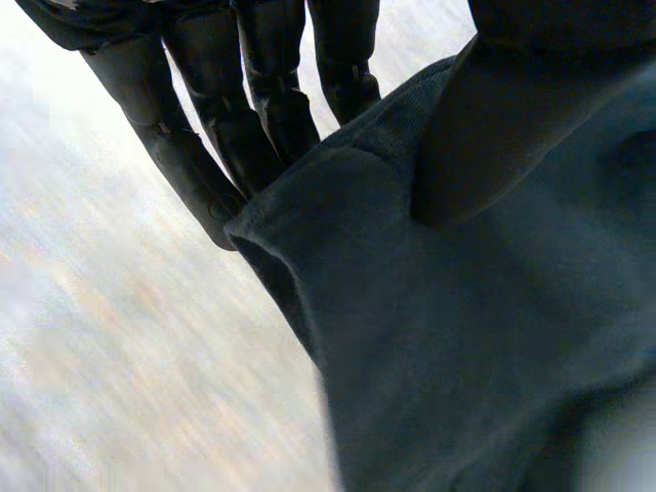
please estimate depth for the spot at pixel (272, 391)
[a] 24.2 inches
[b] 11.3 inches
a
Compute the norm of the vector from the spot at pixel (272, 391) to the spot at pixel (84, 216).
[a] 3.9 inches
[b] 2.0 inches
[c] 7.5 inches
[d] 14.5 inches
d
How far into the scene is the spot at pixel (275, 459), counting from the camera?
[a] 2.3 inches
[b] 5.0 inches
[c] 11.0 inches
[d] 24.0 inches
d
